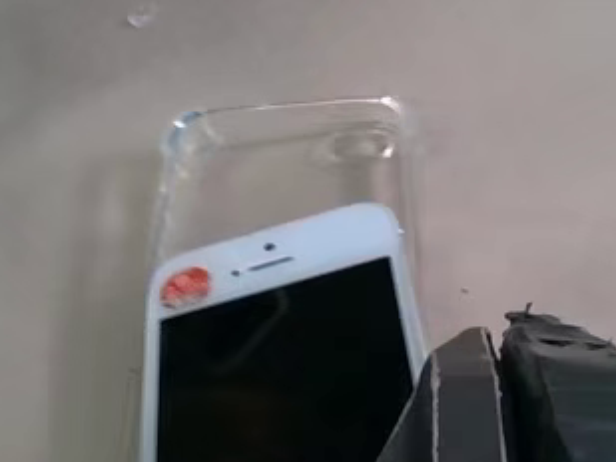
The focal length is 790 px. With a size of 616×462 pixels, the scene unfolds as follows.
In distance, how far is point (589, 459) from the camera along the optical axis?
0.059m

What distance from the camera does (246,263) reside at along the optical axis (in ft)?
0.581

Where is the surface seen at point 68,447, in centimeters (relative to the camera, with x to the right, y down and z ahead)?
(-5.0, 4.6, 17.1)

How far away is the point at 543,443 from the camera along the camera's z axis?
6.4 cm

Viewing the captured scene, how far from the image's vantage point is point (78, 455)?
0.556ft

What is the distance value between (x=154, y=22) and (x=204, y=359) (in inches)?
5.01

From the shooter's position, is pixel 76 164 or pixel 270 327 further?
pixel 76 164

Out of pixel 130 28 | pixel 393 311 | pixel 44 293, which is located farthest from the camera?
pixel 130 28

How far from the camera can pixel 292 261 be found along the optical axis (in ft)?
0.571

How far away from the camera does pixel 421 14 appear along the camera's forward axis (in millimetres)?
224

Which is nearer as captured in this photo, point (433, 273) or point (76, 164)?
point (433, 273)

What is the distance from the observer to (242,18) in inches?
9.55

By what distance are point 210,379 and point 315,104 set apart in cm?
8.5

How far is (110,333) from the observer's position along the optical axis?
0.187 m

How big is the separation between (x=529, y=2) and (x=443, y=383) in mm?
167

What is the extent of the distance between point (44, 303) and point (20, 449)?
3.8 cm

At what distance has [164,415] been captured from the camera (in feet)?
0.528

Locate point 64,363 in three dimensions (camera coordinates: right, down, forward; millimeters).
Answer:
(-54, 30, 186)

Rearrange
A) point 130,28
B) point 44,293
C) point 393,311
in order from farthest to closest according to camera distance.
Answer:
point 130,28, point 44,293, point 393,311

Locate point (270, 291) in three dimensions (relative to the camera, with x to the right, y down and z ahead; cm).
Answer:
(-0.8, 1.3, 17.1)

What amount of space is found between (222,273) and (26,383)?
0.169 feet

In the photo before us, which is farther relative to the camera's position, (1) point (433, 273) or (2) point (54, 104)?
(2) point (54, 104)

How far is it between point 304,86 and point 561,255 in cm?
8.9
